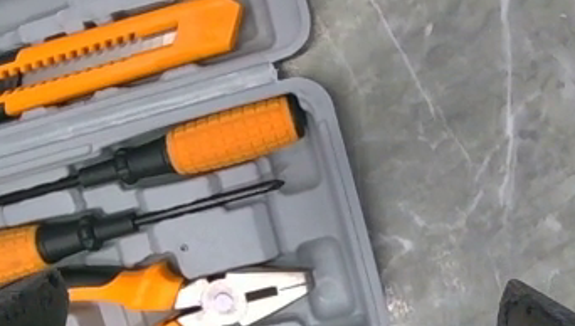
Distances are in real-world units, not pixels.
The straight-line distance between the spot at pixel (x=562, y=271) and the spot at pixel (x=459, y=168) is 2.6 inches.
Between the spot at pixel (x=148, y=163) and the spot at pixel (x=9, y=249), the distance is 2.9 inches.
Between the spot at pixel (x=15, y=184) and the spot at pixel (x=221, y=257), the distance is 3.7 inches.
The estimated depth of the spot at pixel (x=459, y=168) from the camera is 12.4 inches.
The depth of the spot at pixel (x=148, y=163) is 11.9 inches.
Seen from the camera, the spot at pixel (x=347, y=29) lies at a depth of 12.2 inches.
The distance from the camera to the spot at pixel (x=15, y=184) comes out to 12.4 inches.
